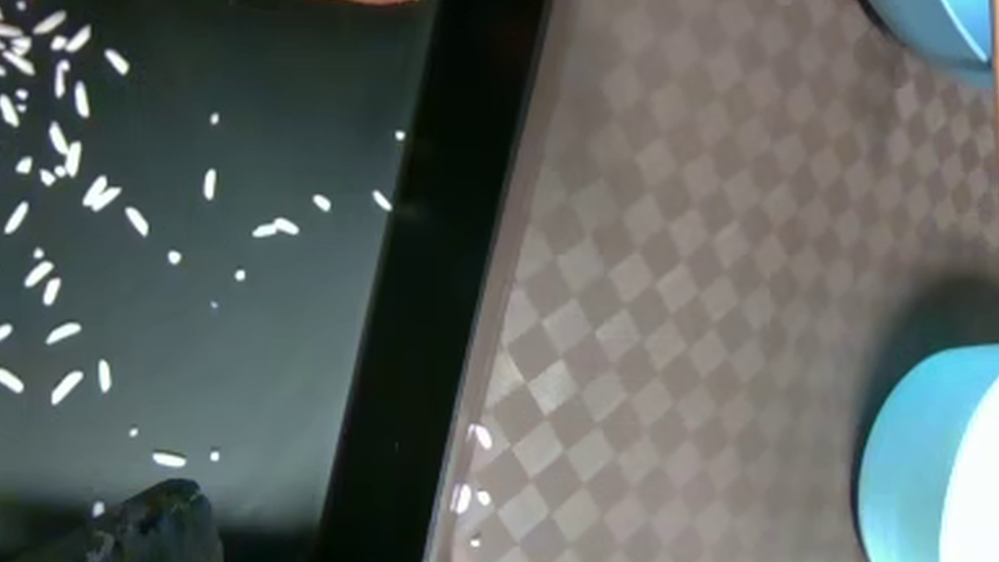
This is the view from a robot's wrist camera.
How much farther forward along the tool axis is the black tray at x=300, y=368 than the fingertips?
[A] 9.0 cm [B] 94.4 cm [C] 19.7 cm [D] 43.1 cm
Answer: A
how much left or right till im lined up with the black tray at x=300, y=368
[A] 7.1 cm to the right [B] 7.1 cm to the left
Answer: B
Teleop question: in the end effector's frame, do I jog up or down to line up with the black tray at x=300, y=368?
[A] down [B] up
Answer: A
